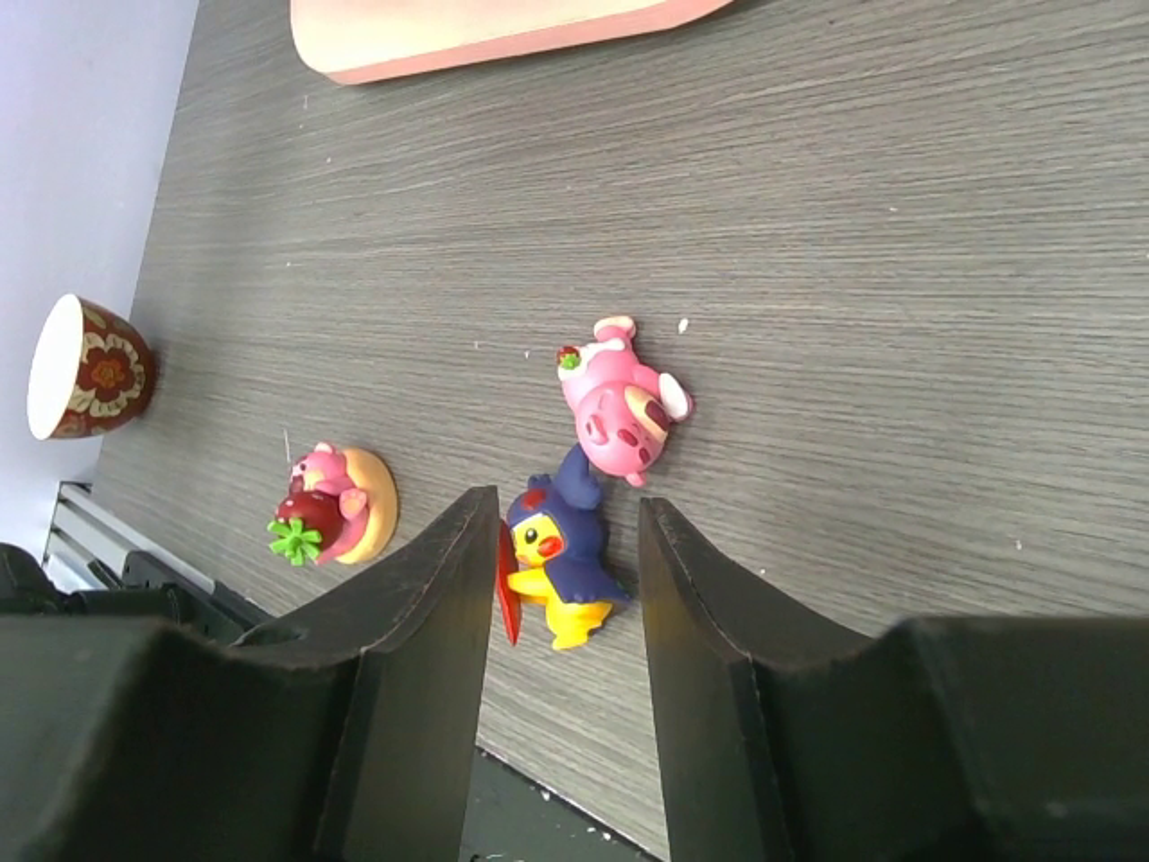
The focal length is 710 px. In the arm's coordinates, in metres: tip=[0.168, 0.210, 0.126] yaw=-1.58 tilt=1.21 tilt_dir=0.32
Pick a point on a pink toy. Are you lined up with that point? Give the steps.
Pink toy: pixel (623, 403)
Going straight down, the gripper lands at: (784, 541)
Error right in the image ≈ -0.042 m
Error up in the image ≈ 0.047 m
Image right, in the arm's axes = (cos(yaw), sin(yaw)) = (cos(-1.58), sin(-1.58)) = (-0.009, -1.000)
Image up, in the arm's axes = (-sin(yaw), cos(yaw)) = (1.000, -0.009)
Move = error right * image right + error up * image up = -0.042 * (-0.009, -1.000) + 0.047 * (1.000, -0.009) = (0.047, 0.042) m
New position = tip + move = (0.168, 0.210) + (0.047, 0.042) = (0.215, 0.252) m
Distance to move = sqrt(0.047^2 + 0.042^2) = 0.063 m
Lined up (within 0.02 m)? 0.063 >= 0.02, so no
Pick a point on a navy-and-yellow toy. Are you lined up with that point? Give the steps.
Navy-and-yellow toy: pixel (552, 519)
Going straight down, the gripper lands at: (784, 541)
Error right in the image ≈ -0.073 m
Error up in the image ≈ 0.008 m
Image right, in the arm's axes = (cos(yaw), sin(yaw)) = (cos(-1.58), sin(-1.58)) = (-0.009, -1.000)
Image up, in the arm's axes = (-sin(yaw), cos(yaw)) = (1.000, -0.009)
Move = error right * image right + error up * image up = -0.073 * (-0.009, -1.000) + 0.008 * (1.000, -0.009) = (0.009, 0.073) m
New position = tip + move = (0.168, 0.210) + (0.009, 0.073) = (0.177, 0.283) m
Distance to move = sqrt(0.009^2 + 0.073^2) = 0.074 m
Lined up (within 0.02 m)? 0.074 >= 0.02, so no
